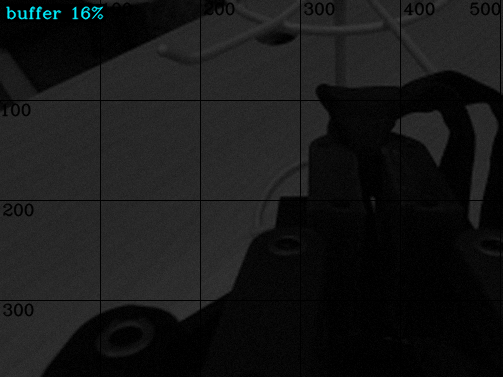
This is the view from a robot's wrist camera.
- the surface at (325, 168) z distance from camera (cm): 9.7
